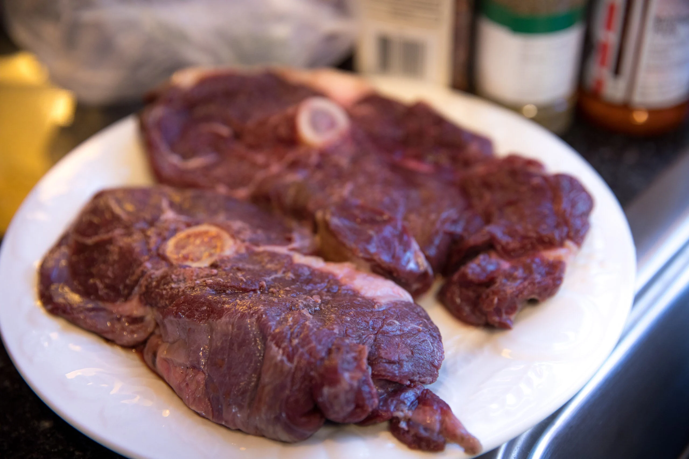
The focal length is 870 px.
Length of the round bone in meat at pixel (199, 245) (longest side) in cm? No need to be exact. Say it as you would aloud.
Three centimetres.
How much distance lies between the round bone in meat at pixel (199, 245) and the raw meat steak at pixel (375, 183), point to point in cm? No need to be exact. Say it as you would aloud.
Eight centimetres.
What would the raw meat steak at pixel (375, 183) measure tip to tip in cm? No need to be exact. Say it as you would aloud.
Eighteen centimetres.
